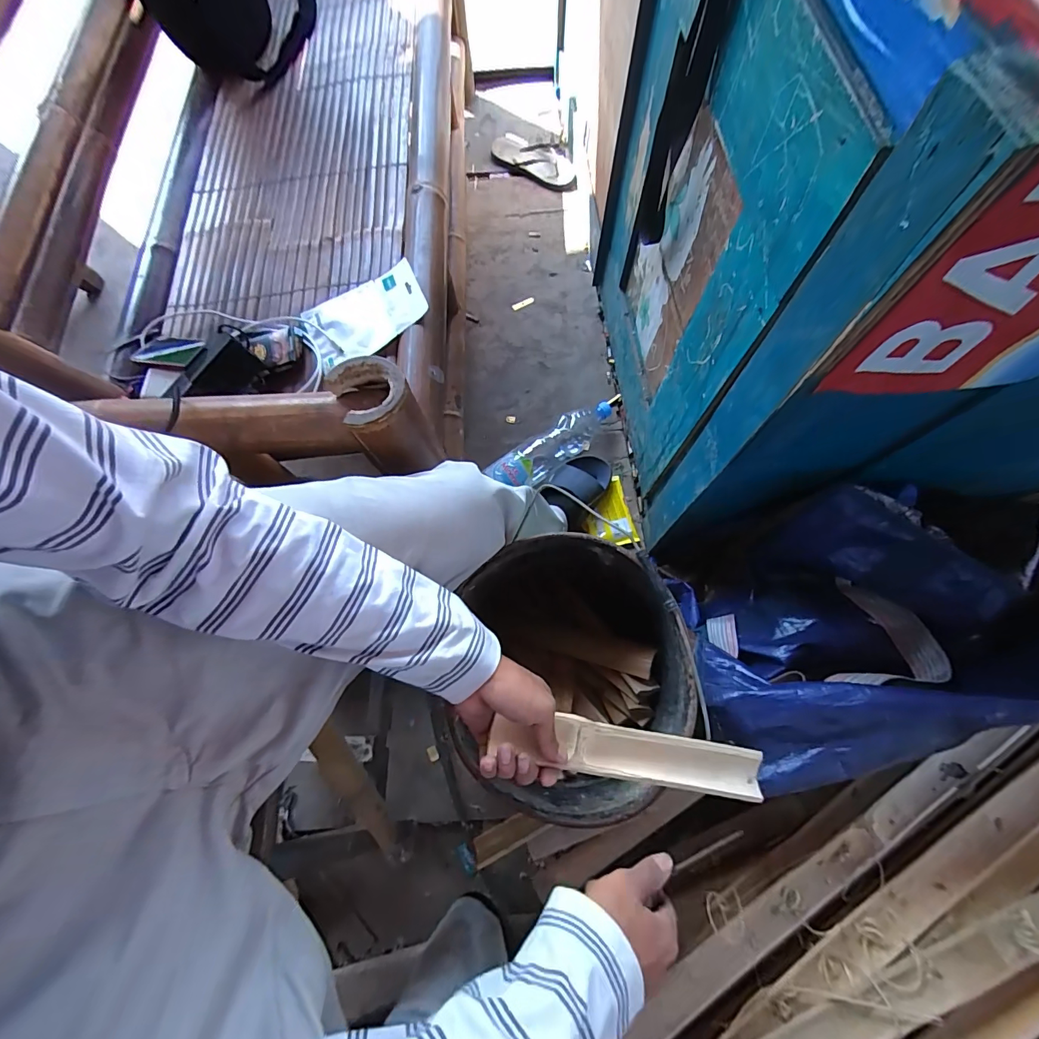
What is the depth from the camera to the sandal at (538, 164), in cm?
124.4
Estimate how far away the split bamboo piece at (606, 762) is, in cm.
42.8
